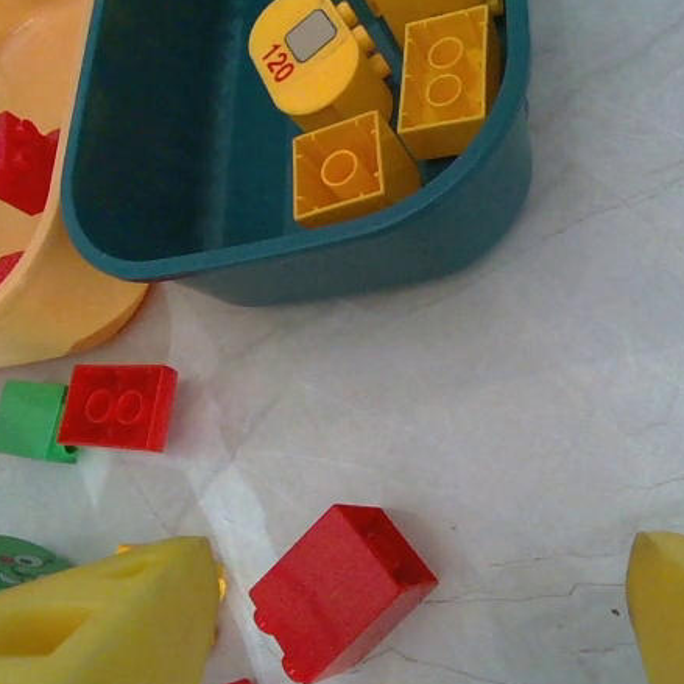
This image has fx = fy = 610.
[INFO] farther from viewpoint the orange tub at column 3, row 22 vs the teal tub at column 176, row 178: orange tub
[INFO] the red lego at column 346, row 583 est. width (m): 0.046
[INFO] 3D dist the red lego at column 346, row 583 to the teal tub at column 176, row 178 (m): 0.177
